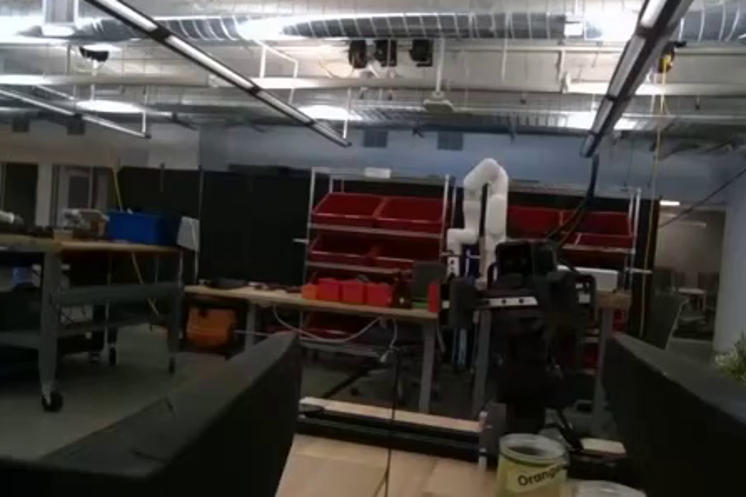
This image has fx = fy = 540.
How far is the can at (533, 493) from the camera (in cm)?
52.3
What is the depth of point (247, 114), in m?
4.93
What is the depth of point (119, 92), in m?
4.72
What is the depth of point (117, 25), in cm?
359.1
